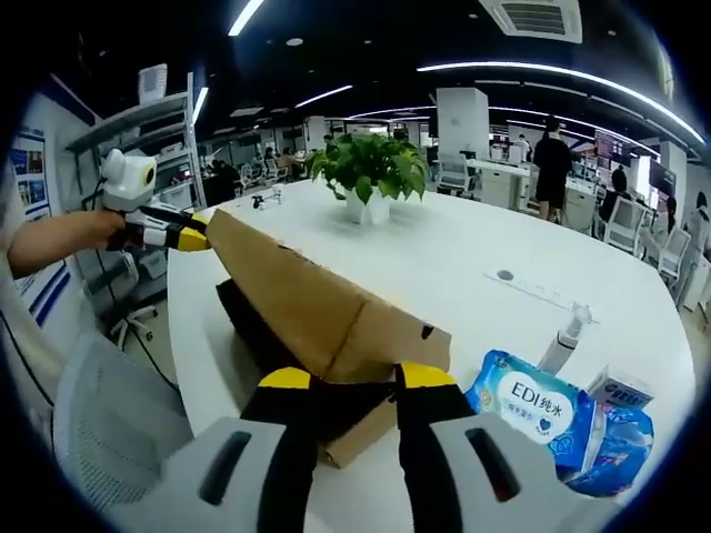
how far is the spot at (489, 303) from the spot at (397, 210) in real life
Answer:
approximately 57.1 cm
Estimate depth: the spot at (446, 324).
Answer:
approximately 33.8 cm
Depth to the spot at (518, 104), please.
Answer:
approximately 391.9 cm
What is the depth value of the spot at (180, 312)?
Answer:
approximately 38.8 cm
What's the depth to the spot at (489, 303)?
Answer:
approximately 36.5 cm
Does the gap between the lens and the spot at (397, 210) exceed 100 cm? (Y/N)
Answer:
N
